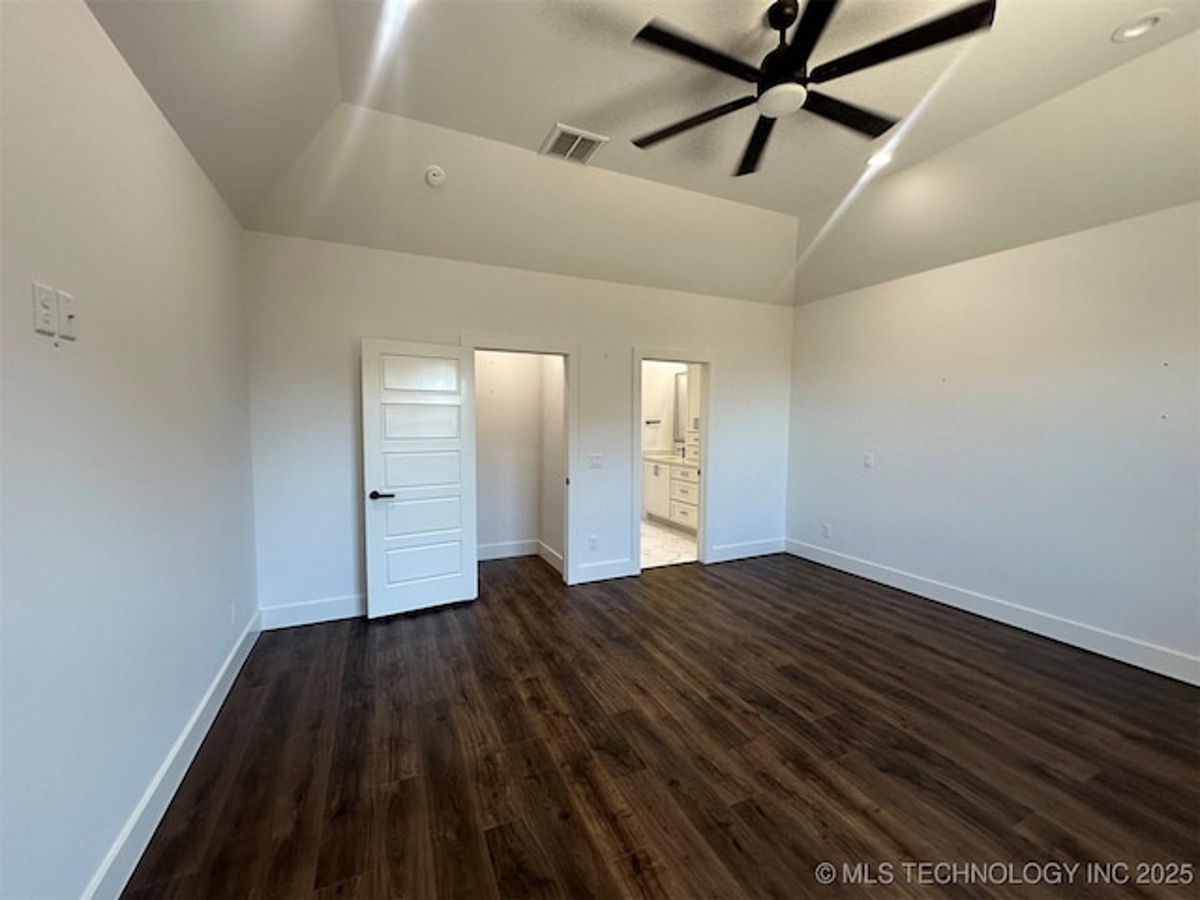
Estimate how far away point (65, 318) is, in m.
1.28
